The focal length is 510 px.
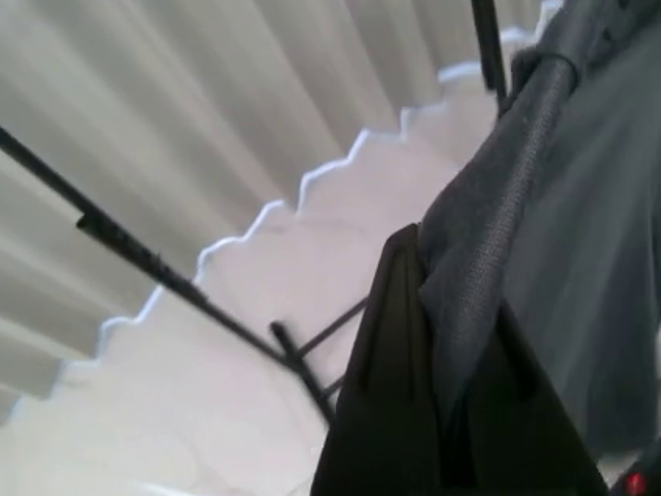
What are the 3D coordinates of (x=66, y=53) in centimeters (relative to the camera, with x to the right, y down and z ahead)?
(-56.1, -41.5, 114.2)

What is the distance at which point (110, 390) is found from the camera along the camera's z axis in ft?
5.057

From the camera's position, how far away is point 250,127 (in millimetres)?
1457

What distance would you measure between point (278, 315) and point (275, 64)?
0.683 meters

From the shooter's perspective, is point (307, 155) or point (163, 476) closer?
point (163, 476)

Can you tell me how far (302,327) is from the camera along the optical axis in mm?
1404

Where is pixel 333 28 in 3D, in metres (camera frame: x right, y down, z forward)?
(0.012, -0.583, 1.358)

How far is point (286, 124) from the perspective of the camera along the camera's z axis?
151.9 cm

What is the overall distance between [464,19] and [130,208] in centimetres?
113.3

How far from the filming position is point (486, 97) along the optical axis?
1.591m

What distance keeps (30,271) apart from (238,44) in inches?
31.66

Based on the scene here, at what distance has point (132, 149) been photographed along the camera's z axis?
1.347 meters

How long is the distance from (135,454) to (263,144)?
3.016 feet

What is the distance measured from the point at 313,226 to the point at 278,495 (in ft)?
2.495

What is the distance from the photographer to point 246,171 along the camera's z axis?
5.075 ft

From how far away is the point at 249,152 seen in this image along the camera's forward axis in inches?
58.95

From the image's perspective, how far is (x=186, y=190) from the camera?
1.495 meters

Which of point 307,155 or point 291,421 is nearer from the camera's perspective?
point 291,421

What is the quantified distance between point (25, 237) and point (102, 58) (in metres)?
0.495

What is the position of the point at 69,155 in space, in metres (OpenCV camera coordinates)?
(-0.621, -0.221, 1.278)

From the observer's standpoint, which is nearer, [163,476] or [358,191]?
[163,476]
